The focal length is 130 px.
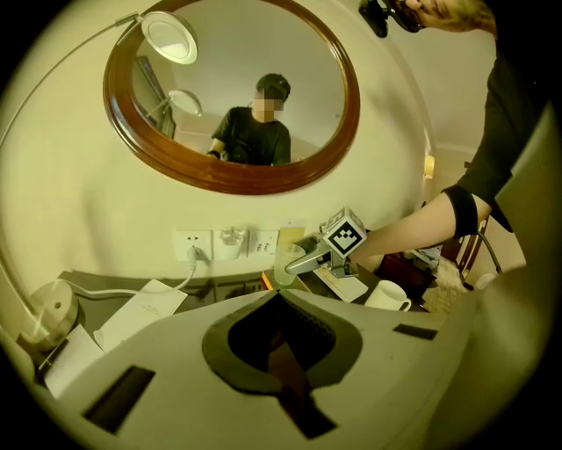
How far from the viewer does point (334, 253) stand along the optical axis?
10.30 inches

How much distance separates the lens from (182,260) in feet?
0.99

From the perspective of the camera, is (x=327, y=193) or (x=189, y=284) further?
(x=327, y=193)

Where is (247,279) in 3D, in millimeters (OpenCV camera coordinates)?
(-89, 171, 379)

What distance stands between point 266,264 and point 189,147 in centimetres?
39.0

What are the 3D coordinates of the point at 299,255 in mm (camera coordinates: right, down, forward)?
(59, 84, 342)

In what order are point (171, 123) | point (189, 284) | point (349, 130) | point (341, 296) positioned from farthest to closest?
point (349, 130) > point (341, 296) > point (189, 284) > point (171, 123)

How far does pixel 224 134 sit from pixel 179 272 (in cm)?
37.6

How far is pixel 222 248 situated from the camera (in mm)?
287

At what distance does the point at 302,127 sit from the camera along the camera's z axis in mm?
327

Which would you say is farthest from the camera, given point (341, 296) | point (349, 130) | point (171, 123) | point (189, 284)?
point (349, 130)

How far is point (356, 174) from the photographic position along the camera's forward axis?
1.632ft

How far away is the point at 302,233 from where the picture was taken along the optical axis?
45.7 cm

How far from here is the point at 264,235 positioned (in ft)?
1.27

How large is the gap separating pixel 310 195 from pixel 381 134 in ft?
1.93

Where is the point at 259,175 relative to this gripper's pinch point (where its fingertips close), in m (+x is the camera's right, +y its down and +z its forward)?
(-0.049, -0.169, 0.196)

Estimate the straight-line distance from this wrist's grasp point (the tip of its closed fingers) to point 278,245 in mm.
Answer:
319

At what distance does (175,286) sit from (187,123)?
0.40 m

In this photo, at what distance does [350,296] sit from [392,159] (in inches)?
33.85

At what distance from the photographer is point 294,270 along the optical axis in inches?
11.33

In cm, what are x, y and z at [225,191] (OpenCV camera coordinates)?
(-11.5, -7.3, 28.3)

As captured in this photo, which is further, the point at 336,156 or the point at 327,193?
the point at 327,193

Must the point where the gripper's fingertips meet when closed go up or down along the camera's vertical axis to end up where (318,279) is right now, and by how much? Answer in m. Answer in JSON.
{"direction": "down", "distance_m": 0.137}

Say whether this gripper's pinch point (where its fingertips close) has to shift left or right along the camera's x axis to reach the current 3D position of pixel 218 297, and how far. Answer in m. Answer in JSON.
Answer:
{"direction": "left", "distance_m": 0.153}

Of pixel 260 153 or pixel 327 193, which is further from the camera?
pixel 327 193

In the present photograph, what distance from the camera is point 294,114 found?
0.30m

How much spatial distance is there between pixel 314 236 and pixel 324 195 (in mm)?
180
